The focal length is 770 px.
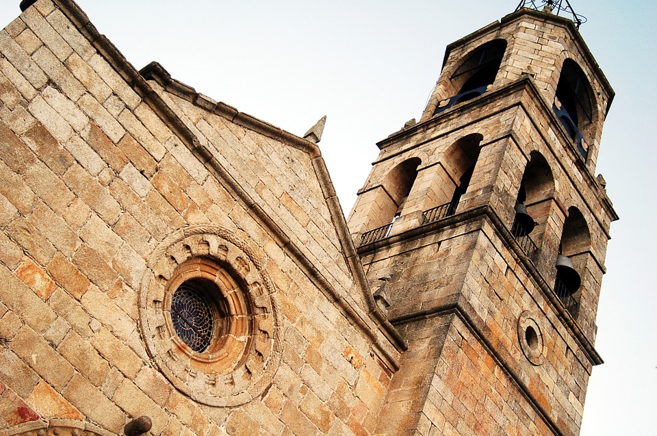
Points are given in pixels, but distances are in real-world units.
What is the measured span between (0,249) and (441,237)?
7202mm

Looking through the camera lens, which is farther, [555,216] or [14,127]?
[555,216]

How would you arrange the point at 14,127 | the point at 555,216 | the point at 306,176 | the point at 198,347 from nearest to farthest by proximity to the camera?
the point at 14,127, the point at 198,347, the point at 306,176, the point at 555,216

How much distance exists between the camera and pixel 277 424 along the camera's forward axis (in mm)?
8648

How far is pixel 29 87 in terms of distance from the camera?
7.46 m

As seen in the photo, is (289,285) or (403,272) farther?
(403,272)

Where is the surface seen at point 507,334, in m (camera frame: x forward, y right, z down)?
(11.67, 2.71, 1.76)

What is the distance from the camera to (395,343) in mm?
10625

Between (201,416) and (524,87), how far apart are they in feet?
31.2

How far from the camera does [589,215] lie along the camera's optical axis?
15.4 metres

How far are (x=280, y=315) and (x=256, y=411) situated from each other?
118 centimetres

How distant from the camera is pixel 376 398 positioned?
10109 millimetres

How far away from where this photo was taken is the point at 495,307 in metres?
11.6

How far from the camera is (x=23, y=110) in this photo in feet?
24.1

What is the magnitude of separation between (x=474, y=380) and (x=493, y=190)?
11.4 feet

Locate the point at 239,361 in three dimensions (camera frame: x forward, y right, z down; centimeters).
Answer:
(882, -102, 164)

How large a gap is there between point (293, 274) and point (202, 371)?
179cm

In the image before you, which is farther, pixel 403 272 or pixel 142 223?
pixel 403 272

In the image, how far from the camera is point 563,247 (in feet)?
50.5

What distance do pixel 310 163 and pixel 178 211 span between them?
2.74m

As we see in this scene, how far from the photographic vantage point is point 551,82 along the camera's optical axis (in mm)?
15789

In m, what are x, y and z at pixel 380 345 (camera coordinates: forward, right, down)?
(10.34, 0.69, 1.72)

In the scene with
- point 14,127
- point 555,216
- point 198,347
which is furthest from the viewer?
point 555,216
